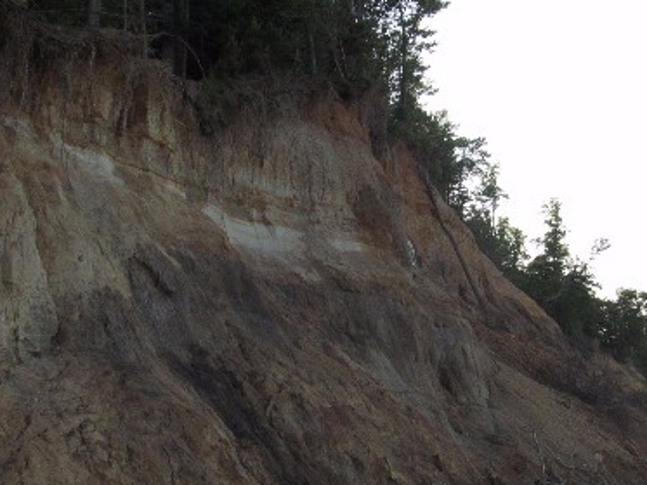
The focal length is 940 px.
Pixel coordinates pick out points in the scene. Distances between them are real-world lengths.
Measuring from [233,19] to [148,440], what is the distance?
12.0 m

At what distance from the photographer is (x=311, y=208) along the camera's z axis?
19676 millimetres

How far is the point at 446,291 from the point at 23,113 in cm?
1311

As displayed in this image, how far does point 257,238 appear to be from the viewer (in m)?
18.0

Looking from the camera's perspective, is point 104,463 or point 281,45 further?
point 281,45

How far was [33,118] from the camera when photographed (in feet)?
45.6

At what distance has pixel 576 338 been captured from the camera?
3488 centimetres

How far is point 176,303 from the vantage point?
47.0 ft

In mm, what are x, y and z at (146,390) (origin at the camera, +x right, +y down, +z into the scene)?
(-2321, 1949, 12235)

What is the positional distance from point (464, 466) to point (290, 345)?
3.85 m

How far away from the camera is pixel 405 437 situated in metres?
15.8

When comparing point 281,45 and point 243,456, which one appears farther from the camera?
point 281,45

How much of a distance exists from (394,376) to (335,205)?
4181 millimetres

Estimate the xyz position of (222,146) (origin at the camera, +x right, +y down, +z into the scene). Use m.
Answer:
(-1.91, -1.81, 17.88)

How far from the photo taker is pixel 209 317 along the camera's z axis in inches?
579

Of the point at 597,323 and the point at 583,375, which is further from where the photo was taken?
the point at 597,323

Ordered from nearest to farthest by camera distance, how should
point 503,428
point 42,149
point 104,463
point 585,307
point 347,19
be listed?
1. point 104,463
2. point 42,149
3. point 503,428
4. point 347,19
5. point 585,307

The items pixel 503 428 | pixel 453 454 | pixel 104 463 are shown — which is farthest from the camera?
pixel 503 428

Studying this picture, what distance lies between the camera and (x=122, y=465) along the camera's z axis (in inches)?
437

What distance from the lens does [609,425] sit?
1013 inches

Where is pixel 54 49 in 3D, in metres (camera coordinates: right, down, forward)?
(-3.99, -2.86, 14.06)

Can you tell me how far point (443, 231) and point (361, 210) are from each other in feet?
21.2

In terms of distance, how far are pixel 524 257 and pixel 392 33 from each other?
17926mm
